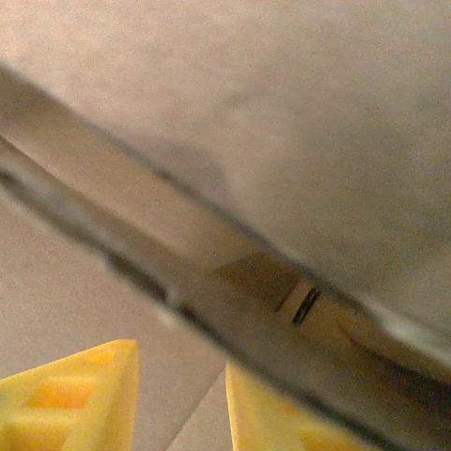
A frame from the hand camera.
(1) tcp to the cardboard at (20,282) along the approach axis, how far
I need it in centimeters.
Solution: Around 7.6 cm.
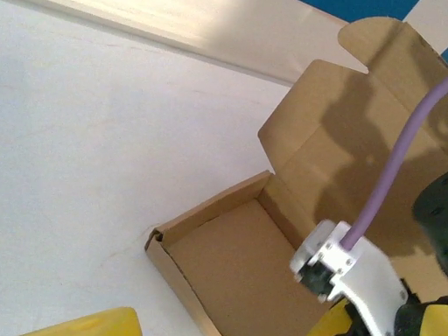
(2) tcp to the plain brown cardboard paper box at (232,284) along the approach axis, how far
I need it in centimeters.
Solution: Around 22.4 cm.
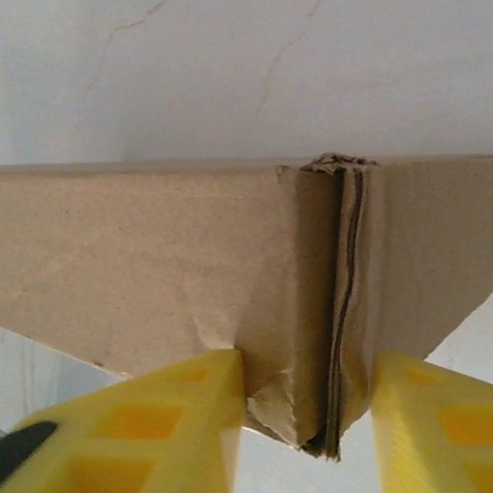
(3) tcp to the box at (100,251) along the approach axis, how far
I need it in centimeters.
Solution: Around 2.8 cm.
